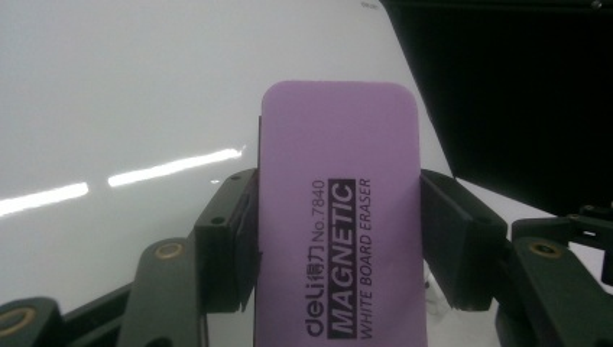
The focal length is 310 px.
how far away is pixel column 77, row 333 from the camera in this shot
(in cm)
Estimated at 6.1 centimetres.

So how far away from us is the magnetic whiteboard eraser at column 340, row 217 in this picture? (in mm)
95 millimetres from the camera.

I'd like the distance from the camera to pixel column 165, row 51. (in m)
Maybe 0.185 metres.

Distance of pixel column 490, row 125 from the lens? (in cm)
I'd say 121.6 centimetres.

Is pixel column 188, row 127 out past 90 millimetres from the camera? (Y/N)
Y

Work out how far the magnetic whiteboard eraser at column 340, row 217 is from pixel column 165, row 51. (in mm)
156 millimetres or so.

